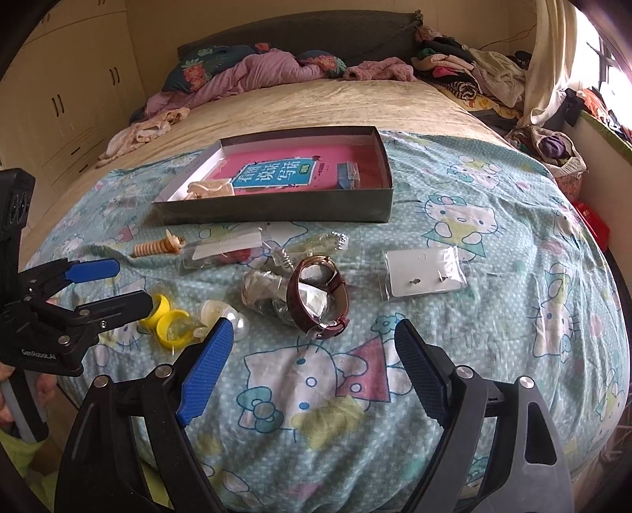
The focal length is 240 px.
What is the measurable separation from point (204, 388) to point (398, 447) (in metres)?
0.12

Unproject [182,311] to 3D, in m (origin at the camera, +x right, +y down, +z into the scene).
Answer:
(-0.119, 0.047, 0.192)

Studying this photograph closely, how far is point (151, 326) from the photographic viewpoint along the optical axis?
0.591 ft

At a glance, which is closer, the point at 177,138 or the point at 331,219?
the point at 331,219

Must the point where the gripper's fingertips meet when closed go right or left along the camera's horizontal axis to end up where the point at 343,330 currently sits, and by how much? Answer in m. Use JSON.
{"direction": "right", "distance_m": 0.021}

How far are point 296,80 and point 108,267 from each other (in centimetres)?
146.8

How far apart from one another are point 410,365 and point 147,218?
0.39m

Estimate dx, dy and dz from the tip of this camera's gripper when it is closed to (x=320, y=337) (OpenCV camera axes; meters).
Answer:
(0.003, 0.017, 0.030)

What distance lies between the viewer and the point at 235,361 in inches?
6.63

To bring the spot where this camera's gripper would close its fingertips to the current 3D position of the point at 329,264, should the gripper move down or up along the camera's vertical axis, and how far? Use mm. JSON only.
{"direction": "up", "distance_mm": 32}

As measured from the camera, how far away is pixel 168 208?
0.27m

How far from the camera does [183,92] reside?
3.441 ft

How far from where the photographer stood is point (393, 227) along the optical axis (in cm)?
24.0

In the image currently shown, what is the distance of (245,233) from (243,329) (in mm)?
102

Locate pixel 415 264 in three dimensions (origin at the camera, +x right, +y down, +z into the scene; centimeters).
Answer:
(8.5, 0.4, 19.1)

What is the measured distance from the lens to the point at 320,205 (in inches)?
9.48

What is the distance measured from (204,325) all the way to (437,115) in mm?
778

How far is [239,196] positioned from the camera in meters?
0.24

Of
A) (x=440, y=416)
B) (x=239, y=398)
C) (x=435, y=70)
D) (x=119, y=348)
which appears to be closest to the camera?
(x=440, y=416)

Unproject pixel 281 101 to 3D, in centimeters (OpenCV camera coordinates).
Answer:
(-11.7, -57.4, 74.5)

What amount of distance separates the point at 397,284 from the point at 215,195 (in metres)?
0.25

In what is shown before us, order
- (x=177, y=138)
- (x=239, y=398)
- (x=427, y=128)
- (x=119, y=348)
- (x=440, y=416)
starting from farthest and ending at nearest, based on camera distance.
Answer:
(x=177, y=138), (x=427, y=128), (x=119, y=348), (x=239, y=398), (x=440, y=416)

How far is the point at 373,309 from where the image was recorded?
0.18m

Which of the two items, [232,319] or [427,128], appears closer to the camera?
[232,319]

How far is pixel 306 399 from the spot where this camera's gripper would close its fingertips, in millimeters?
60

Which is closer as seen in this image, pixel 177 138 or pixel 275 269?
pixel 275 269

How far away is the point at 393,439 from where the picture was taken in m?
0.12
